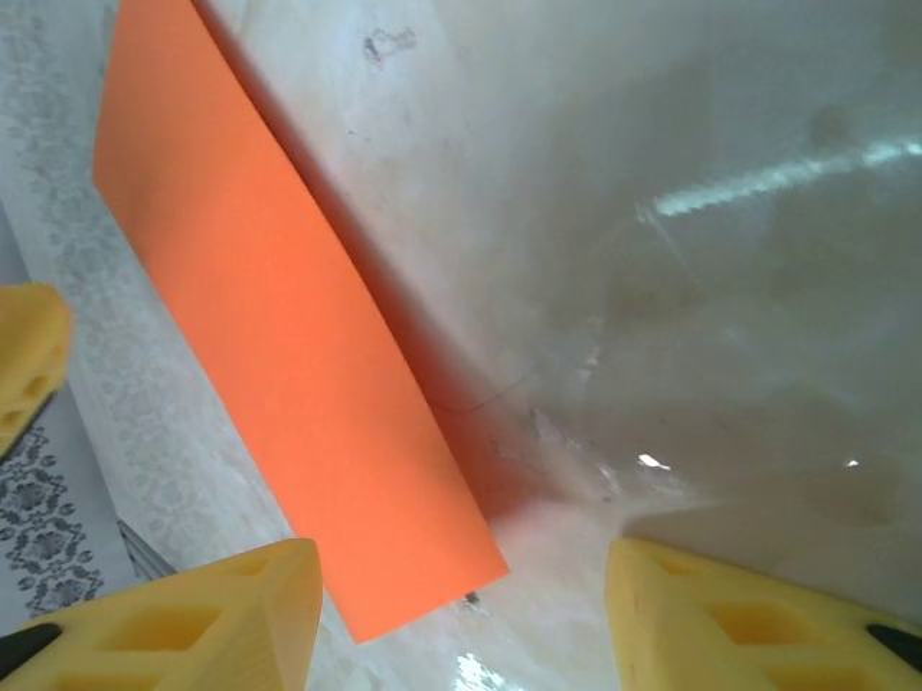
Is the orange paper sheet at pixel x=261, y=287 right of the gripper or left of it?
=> left
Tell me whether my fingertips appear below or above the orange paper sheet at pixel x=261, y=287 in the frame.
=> below
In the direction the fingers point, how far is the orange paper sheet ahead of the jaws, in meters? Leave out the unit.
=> 0.077
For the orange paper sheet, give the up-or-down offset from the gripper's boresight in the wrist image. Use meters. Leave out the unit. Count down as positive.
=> -0.022
